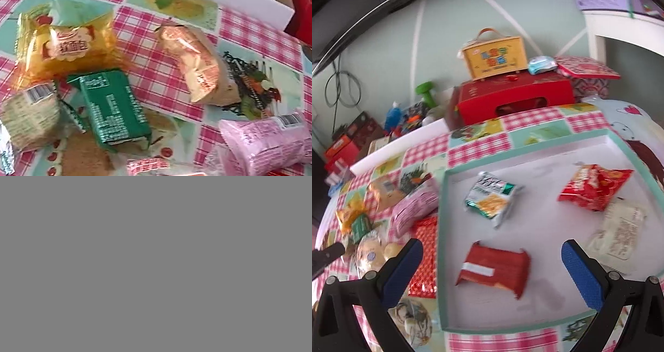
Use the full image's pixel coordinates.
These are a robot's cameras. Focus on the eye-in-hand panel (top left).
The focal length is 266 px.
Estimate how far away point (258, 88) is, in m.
0.269
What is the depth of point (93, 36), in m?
0.225
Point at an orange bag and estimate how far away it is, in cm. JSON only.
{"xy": [198, 65], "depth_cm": 22.4}
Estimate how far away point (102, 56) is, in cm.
22.9
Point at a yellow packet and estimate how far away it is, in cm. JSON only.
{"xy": [66, 44], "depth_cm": 21.5}
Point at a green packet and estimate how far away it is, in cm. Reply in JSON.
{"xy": [113, 109], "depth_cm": 20.6}
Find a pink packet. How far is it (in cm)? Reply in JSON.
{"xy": [267, 146], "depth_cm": 19.7}
